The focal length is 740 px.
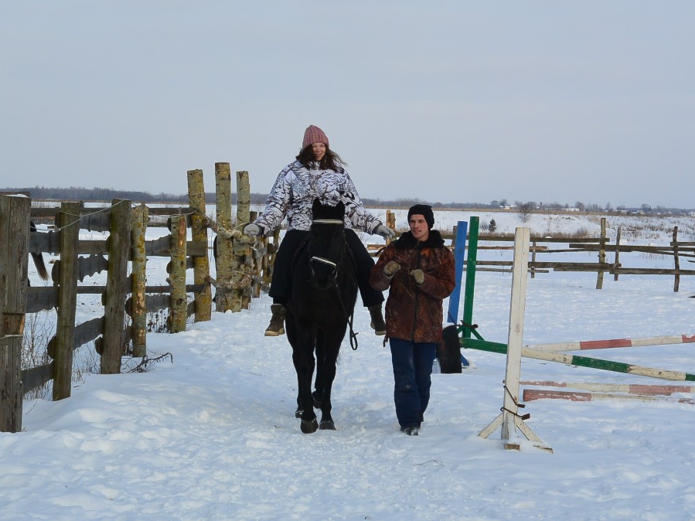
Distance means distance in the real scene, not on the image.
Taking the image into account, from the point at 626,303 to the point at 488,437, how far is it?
41.5ft

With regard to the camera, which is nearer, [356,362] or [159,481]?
[159,481]

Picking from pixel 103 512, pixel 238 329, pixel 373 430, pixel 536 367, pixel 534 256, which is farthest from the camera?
pixel 534 256

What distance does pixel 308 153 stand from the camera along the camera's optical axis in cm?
618

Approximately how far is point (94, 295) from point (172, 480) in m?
10.9

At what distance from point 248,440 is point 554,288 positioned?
16446mm

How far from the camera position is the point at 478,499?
4009mm

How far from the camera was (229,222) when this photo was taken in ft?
42.3

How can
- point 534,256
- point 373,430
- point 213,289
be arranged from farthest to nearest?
1. point 534,256
2. point 213,289
3. point 373,430

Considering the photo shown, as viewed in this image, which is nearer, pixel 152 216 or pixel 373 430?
pixel 373 430

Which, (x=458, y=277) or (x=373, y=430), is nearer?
(x=373, y=430)

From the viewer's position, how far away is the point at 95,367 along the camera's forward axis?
24.6ft

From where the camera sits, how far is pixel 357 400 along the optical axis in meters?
6.98

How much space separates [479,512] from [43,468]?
244 cm

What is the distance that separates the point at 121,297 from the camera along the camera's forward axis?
724 centimetres

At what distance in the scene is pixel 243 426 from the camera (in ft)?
18.8

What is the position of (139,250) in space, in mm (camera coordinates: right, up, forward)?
(-2428, 122, 8616)

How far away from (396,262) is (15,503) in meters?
3.10

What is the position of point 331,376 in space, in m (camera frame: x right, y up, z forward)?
(-0.13, -0.94, 6.00)

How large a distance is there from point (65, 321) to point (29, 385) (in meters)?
0.70

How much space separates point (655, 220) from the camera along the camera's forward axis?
76.0 meters

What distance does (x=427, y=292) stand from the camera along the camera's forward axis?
5.50 meters

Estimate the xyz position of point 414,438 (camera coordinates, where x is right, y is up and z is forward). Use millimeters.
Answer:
(494, -1310, 5441)
